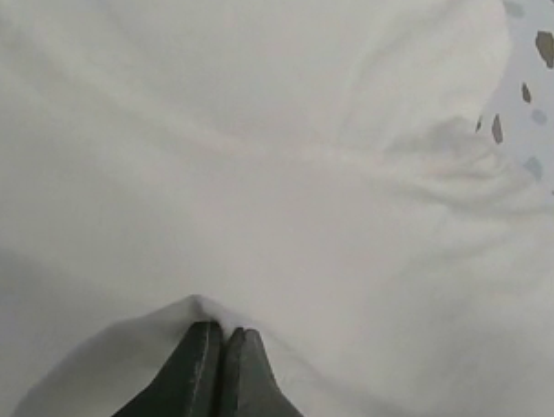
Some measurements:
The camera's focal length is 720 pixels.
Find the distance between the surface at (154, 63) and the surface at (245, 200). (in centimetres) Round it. 6
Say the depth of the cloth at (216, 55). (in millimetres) 251
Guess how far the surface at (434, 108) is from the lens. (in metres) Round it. 0.31
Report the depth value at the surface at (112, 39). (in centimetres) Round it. 23
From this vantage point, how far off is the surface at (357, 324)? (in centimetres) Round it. 29
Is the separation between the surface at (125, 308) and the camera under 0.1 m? Nope
